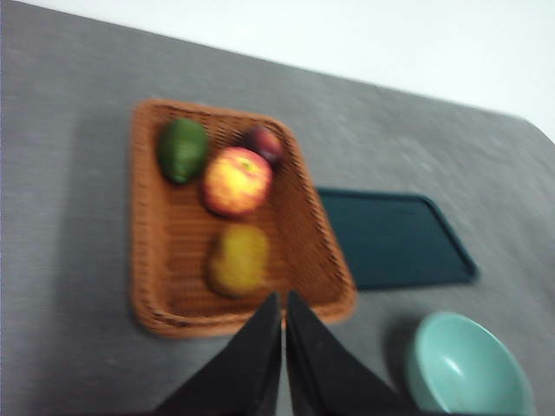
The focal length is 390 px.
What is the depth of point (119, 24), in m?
0.66
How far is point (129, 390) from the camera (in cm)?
30.4
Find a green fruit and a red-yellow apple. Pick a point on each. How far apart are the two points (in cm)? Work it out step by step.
Green fruit: pixel (181, 150), depth ≈ 41.9 cm
Red-yellow apple: pixel (236, 179), depth ≈ 39.7 cm
Difference in the image plane ≈ 6.9 cm
Depth difference = 41.9 - 39.7 = 2.2 cm
Total distance = sqrt(difference in the image plane^2 + depth difference^2) = sqrt(6.9^2 + 2.2^2) = 7.2 cm
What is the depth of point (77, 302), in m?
0.33
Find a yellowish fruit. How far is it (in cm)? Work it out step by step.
Location: (238, 258)
Edge pixels: (238, 296), (240, 223)
Apparent size = sqrt((240 - 238)^2 + (296 - 223)^2) = 73 px
True size ≈ 6.7 cm
Depth = focal length * true size / apparent size = 390 * 6.7 / 73 = 35.8 cm
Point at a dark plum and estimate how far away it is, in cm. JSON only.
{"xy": [262, 143], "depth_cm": 45.5}
